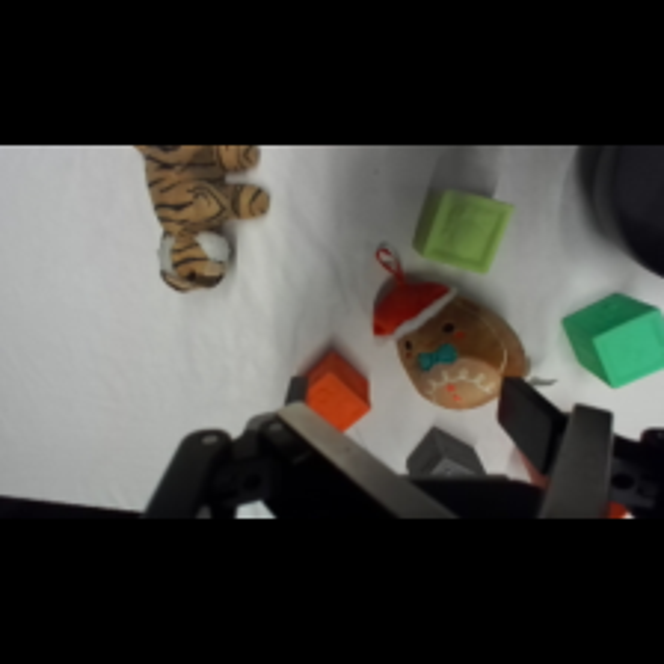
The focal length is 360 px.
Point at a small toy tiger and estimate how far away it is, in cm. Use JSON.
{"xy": [191, 200], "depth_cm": 26.7}
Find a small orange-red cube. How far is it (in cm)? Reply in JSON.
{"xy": [336, 392], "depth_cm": 33.8}
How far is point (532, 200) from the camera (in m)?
0.32
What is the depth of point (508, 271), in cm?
33.9
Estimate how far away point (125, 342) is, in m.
0.39
